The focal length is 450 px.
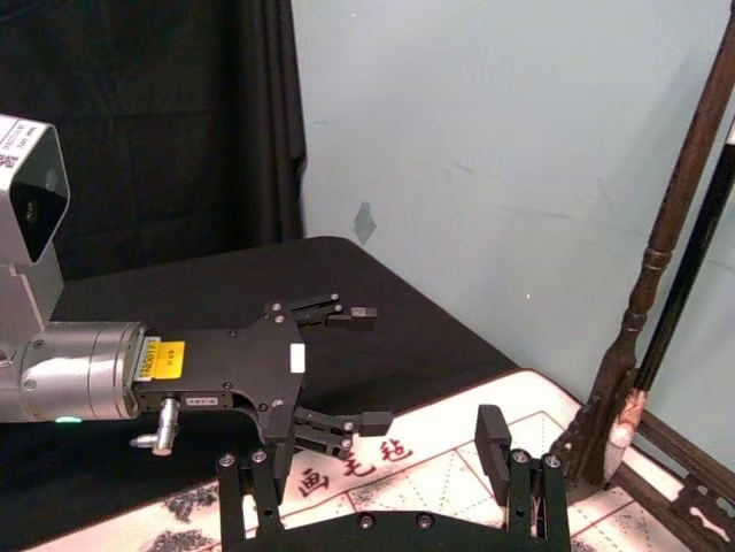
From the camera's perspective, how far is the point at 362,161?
2.300ft

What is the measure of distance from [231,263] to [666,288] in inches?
22.28

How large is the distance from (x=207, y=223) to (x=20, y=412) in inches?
27.58

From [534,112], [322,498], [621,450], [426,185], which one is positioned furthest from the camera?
[426,185]

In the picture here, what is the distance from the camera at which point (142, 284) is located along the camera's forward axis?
2.086 ft

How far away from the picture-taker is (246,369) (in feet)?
0.871

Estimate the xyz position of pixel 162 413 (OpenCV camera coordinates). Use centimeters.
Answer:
(-11.2, 7.6, 24.9)

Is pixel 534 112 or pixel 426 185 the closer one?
pixel 534 112

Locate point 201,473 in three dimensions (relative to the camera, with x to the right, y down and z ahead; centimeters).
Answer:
(-12.8, 15.5, 35.4)

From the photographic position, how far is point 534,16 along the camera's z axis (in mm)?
398

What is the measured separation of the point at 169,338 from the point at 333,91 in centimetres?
57.8

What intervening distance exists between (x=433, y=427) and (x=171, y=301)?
384 mm

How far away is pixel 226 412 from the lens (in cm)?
41.4

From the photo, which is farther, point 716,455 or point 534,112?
point 534,112

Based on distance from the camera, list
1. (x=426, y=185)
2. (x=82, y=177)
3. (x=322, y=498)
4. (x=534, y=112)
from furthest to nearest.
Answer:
(x=82, y=177)
(x=426, y=185)
(x=534, y=112)
(x=322, y=498)

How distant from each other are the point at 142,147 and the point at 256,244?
0.271 metres

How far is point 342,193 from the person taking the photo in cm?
78.1

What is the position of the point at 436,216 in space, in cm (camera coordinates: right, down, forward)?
(9.1, -7.5, 57.3)

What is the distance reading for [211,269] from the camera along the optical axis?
26.74 inches

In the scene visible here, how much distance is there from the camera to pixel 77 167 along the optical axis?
2.445 feet

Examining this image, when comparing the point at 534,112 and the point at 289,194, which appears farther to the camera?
the point at 289,194

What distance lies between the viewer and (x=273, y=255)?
2.389 feet

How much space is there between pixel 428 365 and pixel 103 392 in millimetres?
321
